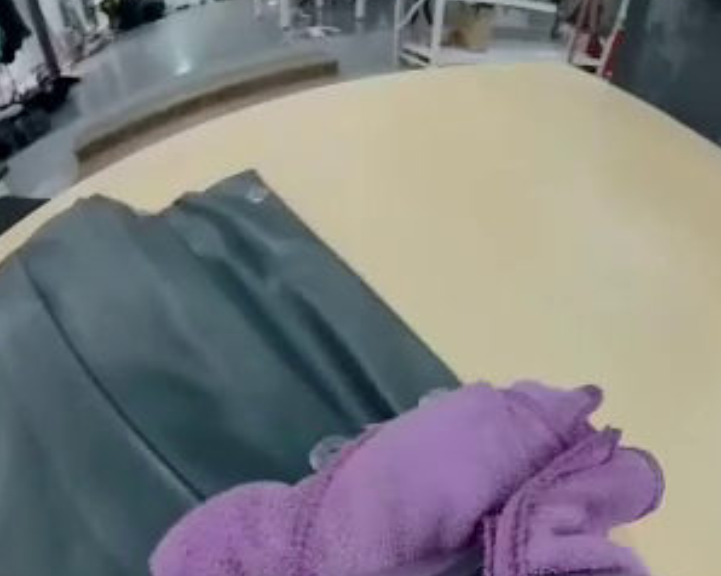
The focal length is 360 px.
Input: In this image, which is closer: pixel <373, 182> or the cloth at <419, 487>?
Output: The cloth at <419, 487>
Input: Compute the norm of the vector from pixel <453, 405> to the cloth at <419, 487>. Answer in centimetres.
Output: 2.8 centimetres
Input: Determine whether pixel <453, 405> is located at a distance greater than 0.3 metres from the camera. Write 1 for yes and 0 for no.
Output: 0
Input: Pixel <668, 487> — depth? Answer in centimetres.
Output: 12.4 centimetres
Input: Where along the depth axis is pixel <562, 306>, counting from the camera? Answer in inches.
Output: 8.5 inches
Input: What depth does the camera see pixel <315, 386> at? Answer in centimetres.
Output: 18.3 centimetres
